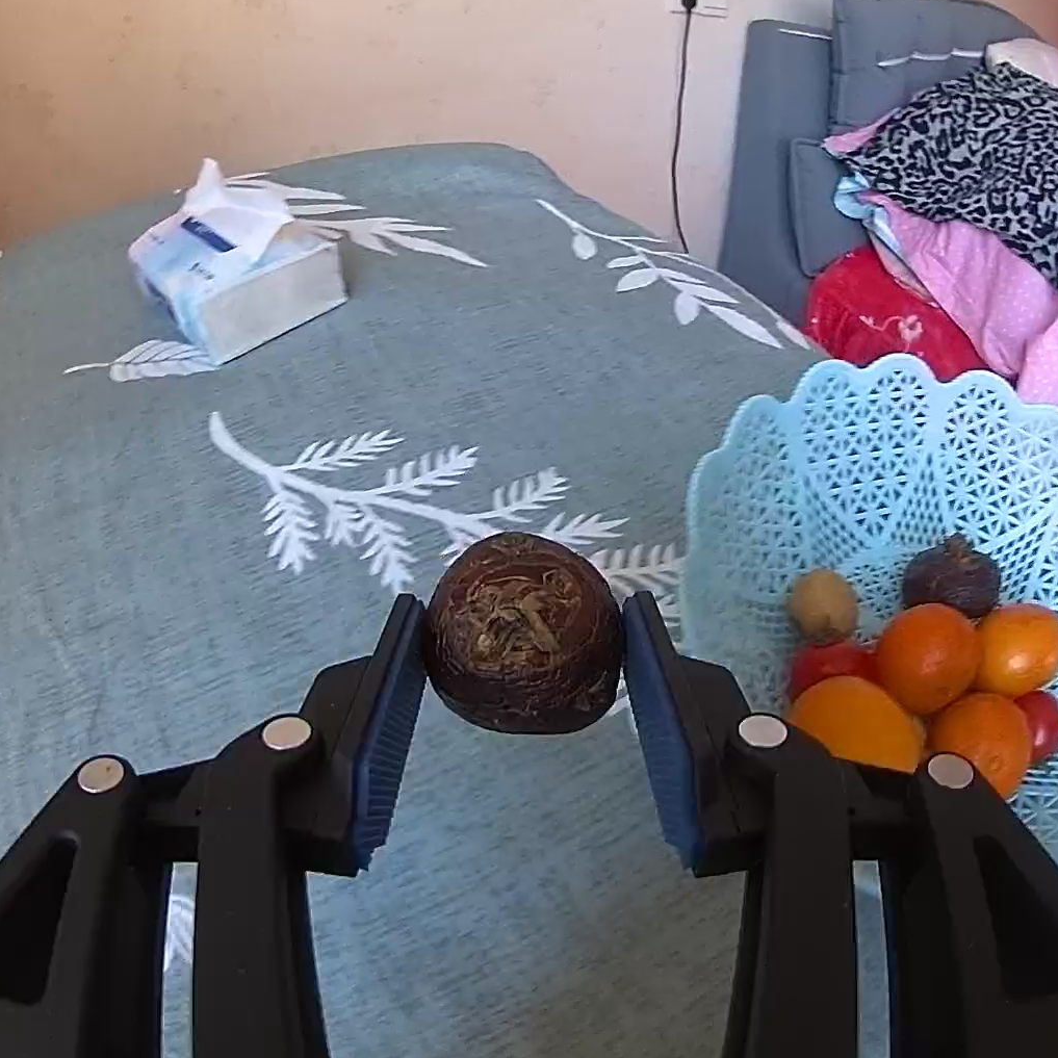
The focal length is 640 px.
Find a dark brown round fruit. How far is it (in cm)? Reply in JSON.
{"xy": [523, 633], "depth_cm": 10.8}
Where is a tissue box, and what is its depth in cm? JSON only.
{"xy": [240, 272], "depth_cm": 30.4}
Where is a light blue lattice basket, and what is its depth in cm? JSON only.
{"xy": [896, 438], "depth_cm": 23.8}
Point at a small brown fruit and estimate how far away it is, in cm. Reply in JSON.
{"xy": [823, 607], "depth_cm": 19.1}
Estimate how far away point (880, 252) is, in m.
1.22
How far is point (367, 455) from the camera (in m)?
0.28
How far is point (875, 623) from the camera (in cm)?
20.8
